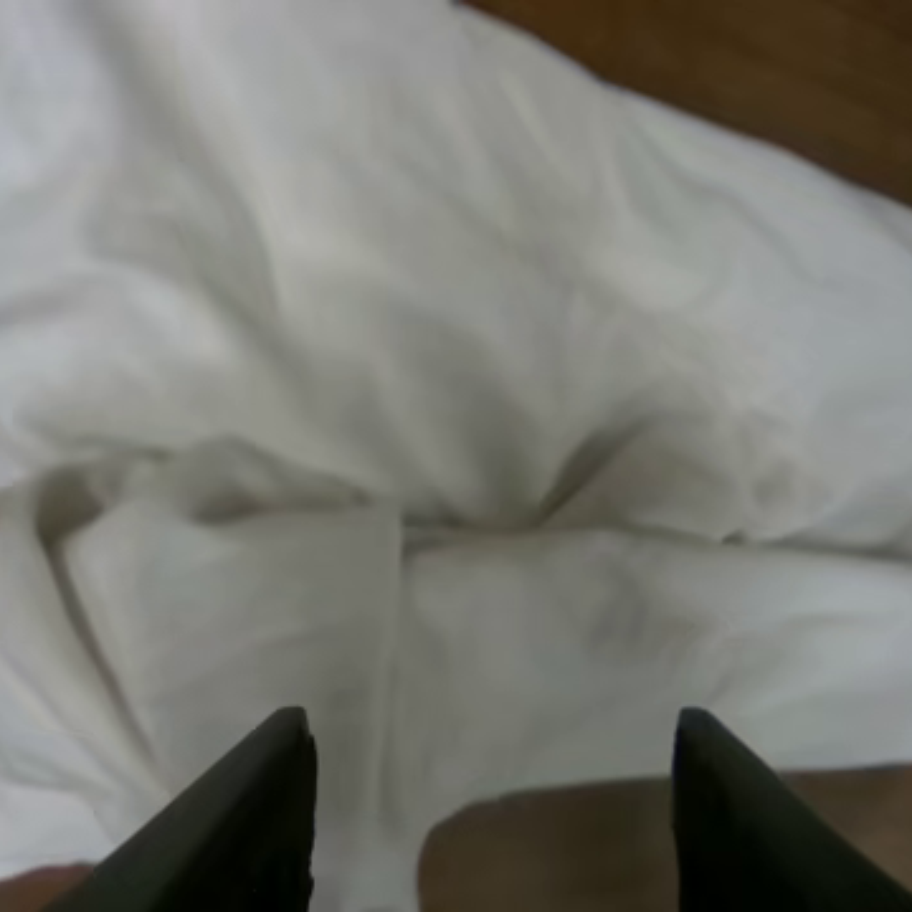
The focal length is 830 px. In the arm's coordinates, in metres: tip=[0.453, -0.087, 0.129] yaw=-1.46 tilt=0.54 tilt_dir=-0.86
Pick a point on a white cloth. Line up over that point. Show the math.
White cloth: at (525, 381)
Where the gripper would land: (270, 518)
Error right in the picture ≈ 0.076 m
Error up in the picture ≈ 0.033 m
Picture right, in the arm's axes = (cos(yaw), sin(yaw)) = (cos(-1.46), sin(-1.46)) = (0.111, -0.994)
Picture up, in the arm's axes = (-sin(yaw), cos(yaw)) = (0.994, 0.111)
Move = error right × picture right + error up × picture up = 0.076 × (0.111, -0.994) + 0.033 × (0.994, 0.111) = (0.041, -0.072) m
Goal = tip + move = (0.453, -0.087) + (0.041, -0.072) = (0.494, -0.159) m
Distance to move = √(0.041² + (-0.072)²) = 0.083 m
Lined up before the move (within 0.02 m)? 0.083 ≥ 0.02, so no
